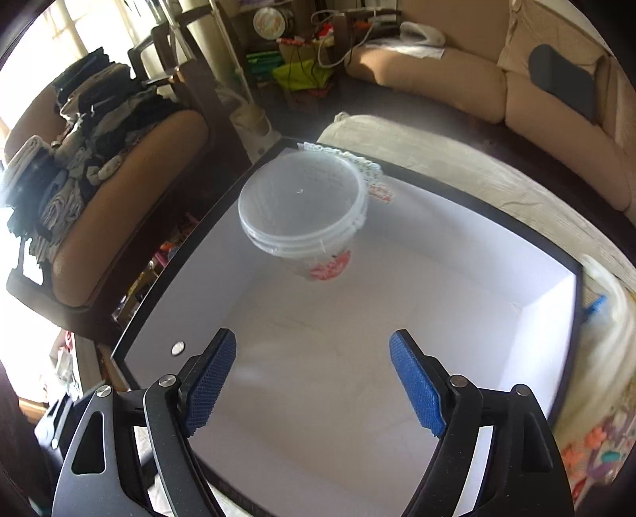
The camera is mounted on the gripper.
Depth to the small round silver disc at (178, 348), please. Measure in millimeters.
about 233 millimeters

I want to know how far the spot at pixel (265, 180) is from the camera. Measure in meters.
about 0.213 meters

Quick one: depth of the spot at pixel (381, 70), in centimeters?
about 64.8 centimeters

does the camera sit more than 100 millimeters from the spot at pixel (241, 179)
yes

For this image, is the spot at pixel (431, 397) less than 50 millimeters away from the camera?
no

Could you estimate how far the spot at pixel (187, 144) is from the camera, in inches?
about 24.0 inches

